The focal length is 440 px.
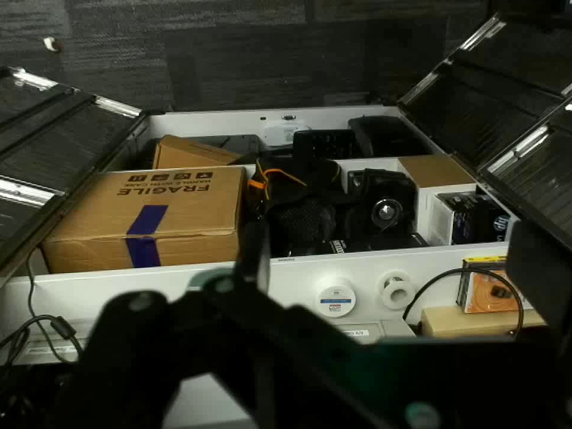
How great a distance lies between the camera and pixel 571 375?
0.232ft

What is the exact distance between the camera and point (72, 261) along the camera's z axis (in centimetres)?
79.5

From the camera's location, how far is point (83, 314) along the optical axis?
2.373 feet

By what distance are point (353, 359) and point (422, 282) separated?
70.3 cm

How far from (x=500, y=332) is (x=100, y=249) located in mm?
693

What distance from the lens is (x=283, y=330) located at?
90 mm

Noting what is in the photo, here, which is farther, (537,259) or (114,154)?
(114,154)

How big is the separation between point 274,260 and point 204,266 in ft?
0.37

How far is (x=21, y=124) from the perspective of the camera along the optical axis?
41.14 inches

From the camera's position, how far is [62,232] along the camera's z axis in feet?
2.59

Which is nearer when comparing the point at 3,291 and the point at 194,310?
the point at 194,310

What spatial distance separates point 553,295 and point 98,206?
87.3 cm

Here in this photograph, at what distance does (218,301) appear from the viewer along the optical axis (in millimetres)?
108

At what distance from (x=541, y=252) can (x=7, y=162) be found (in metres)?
0.97

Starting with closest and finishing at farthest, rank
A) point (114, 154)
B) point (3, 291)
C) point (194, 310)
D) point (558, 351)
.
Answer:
1. point (558, 351)
2. point (194, 310)
3. point (3, 291)
4. point (114, 154)

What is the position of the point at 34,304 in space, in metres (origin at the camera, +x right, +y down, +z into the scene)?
(-0.389, 0.141, 0.715)

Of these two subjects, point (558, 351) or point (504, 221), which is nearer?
point (558, 351)

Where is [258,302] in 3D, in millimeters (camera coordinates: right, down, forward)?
(-7, 21, 107)

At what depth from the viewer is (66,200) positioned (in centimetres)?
84.0

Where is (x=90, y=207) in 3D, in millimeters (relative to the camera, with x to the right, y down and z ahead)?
(-375, -14, 878)

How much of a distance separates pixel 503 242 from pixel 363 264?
25.0cm

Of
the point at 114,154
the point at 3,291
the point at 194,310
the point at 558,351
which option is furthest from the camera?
the point at 114,154

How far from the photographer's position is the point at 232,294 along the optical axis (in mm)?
111
